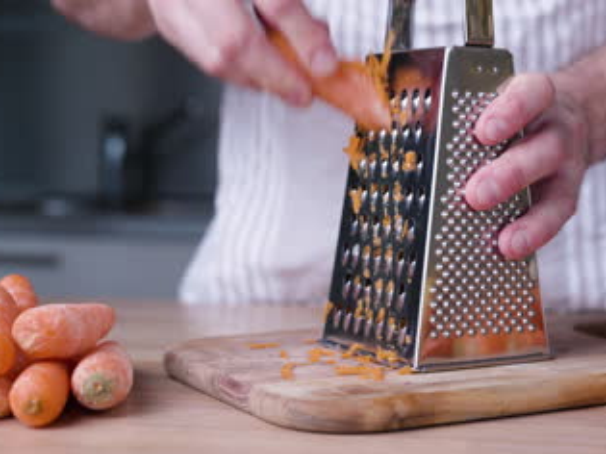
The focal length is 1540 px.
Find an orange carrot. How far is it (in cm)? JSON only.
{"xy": [349, 87], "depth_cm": 89.1}
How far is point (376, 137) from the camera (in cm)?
92.0
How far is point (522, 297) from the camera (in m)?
0.89
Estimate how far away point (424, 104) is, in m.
0.87
